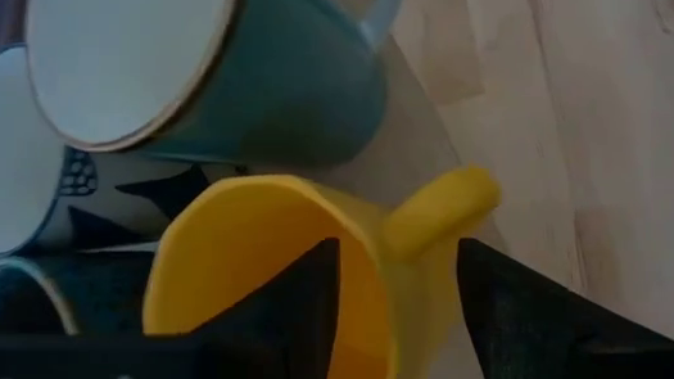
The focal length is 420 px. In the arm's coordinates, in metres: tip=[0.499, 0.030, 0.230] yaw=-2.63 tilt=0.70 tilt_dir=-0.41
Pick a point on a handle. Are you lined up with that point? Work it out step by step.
Handle: pixel (443, 203)
Going straight down, the gripper lands at: (428, 260)
Offset right in the image ≈ 0.006 m
Offset up in the image ≈ 0.016 m
Image right, in the arm's axes = (cos(yaw), sin(yaw)) = (cos(-2.63), sin(-2.63)) = (-0.872, -0.490)
Image up, in the arm's axes = (-sin(yaw), cos(yaw)) = (0.490, -0.872)
Move = offset right × image right + offset up × image up = 0.006 × (-0.872, -0.490) + 0.016 × (0.490, -0.872) = (0.003, -0.017) m
Target = tip + move = (0.499, 0.030) + (0.003, -0.017) = (0.502, 0.013) m
Length of the move = √(0.003² + (-0.017)²) = 0.017 m
Lined up (within 0.02 m)? 0.017 < 0.02, so yes
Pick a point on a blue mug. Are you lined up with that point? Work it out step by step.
Blue mug: pixel (200, 70)
Going straight down, the gripper lands at: (428, 260)
Offset right in the image ≈ -0.043 m
Offset up in the image ≈ 0.048 m
Image right, in the arm's axes = (cos(yaw), sin(yaw)) = (cos(-2.63), sin(-2.63)) = (-0.872, -0.490)
Image up, in the arm's axes = (-sin(yaw), cos(yaw)) = (0.490, -0.872)
Move = offset right × image right + offset up × image up = -0.043 × (-0.872, -0.490) + 0.048 × (0.490, -0.872) = (0.061, -0.021) m
Target = tip + move = (0.499, 0.030) + (0.061, -0.021) = (0.560, 0.009) m
Length of the move = √(0.061² + (-0.021)²) = 0.065 m
Lined up (within 0.02 m)? 0.065 ≥ 0.02, so no
